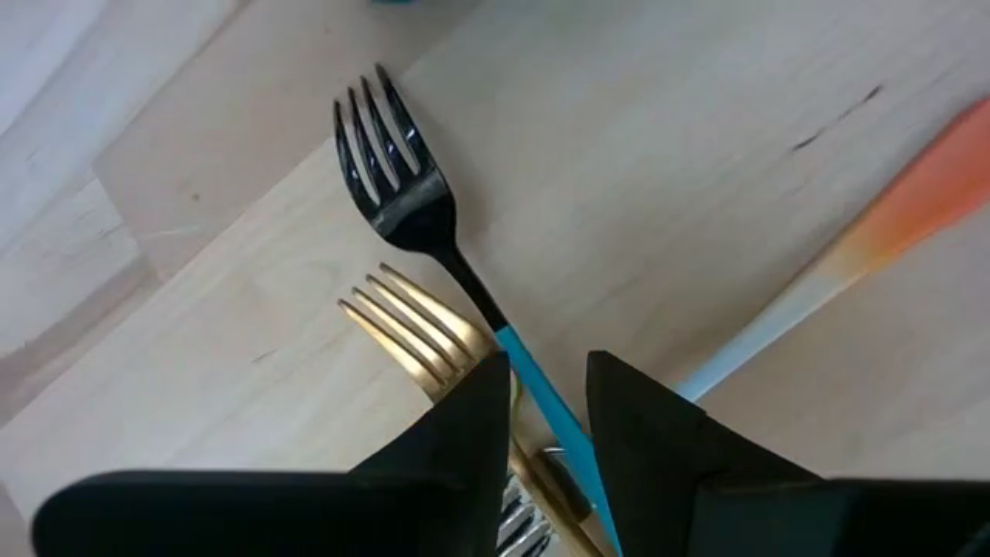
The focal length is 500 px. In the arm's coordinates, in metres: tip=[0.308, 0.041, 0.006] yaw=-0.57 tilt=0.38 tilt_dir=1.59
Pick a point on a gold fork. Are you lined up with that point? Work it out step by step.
Gold fork: pixel (438, 353)
Where the gripper would land: (555, 356)
Gap right in the image ~ -0.031 m
Gap up in the image ~ 0.000 m
Image right, in the arm's axes = (cos(yaw), sin(yaw)) = (cos(-0.57), sin(-0.57)) = (0.842, -0.540)
Image up, in the arm's axes = (-sin(yaw), cos(yaw)) = (0.540, 0.842)
Move = gap right * image right + gap up * image up = -0.031 * (0.842, -0.540) + 0.000 * (0.540, 0.842) = (-0.026, 0.017) m
Goal = tip + move = (0.308, 0.041) + (-0.026, 0.017) = (0.282, 0.058) m
Distance to move = sqrt((-0.026)**2 + 0.017**2) = 0.031 m
Lined up (within 0.02 m)? 0.031 >= 0.02, so no
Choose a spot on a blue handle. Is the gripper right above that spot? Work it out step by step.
Blue handle: pixel (562, 420)
Where the gripper would land: (555, 356)
Gap right in the image ~ 0.001 m
Gap up in the image ~ -0.015 m
Image right, in the arm's axes = (cos(yaw), sin(yaw)) = (cos(-0.57), sin(-0.57)) = (0.842, -0.540)
Image up, in the arm's axes = (-sin(yaw), cos(yaw)) = (0.540, 0.842)
Move = gap right * image right + gap up * image up = 0.001 * (0.842, -0.540) + (-0.015) * (0.540, 0.842) = (-0.007, -0.013) m
Goal = tip + move = (0.308, 0.041) + (-0.007, -0.013) = (0.301, 0.028) m
Distance to move = sqrt((-0.007)**2 + (-0.013)**2) = 0.015 m
Lined up (within 0.02 m)? 0.015 < 0.02, so yes
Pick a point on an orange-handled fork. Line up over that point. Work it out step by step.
Orange-handled fork: pixel (936, 192)
Where the gripper would land: (555, 356)
Gap right in the image ~ 0.080 m
Gap up in the image ~ 0.038 m
Image right, in the arm's axes = (cos(yaw), sin(yaw)) = (cos(-0.57), sin(-0.57)) = (0.842, -0.540)
Image up, in the arm's axes = (-sin(yaw), cos(yaw)) = (0.540, 0.842)
Move = gap right * image right + gap up * image up = 0.080 * (0.842, -0.540) + 0.038 * (0.540, 0.842) = (0.088, -0.011) m
Goal = tip + move = (0.308, 0.041) + (0.088, -0.011) = (0.396, 0.030) m
Distance to move = sqrt(0.088**2 + (-0.011)**2) = 0.089 m
Lined up already (within 0.02 m)? 0.089 >= 0.02, so no
